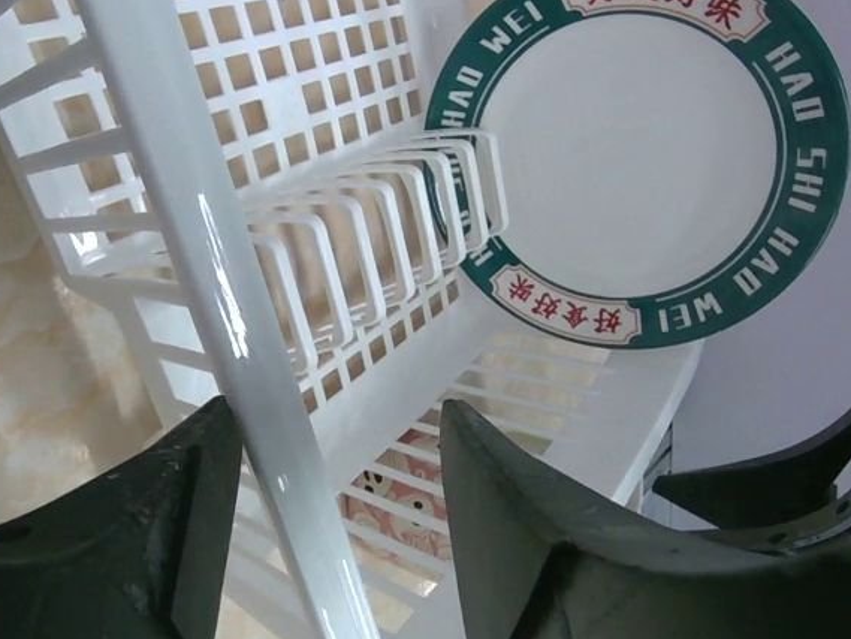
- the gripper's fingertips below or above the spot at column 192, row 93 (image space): below
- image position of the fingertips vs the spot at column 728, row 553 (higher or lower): higher
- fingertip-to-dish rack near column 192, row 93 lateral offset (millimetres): left: 27
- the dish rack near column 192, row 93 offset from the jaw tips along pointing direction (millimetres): 29
